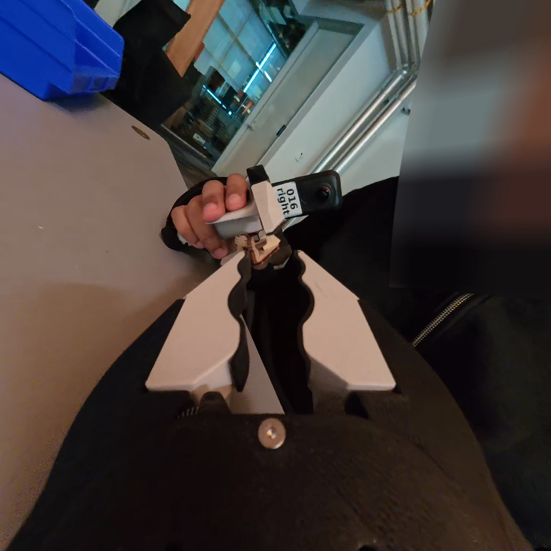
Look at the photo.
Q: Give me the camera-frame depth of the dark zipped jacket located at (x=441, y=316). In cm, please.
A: 22.2 centimeters.
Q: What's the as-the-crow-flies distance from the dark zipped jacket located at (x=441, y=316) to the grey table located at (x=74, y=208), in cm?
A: 34.1 centimeters.
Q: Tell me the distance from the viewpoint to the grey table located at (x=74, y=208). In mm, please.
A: 192 millimeters.
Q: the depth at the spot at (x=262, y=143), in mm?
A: 3248 millimeters.
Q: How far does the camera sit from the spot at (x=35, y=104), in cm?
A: 25.9 centimeters.
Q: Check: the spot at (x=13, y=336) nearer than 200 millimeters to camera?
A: Yes.
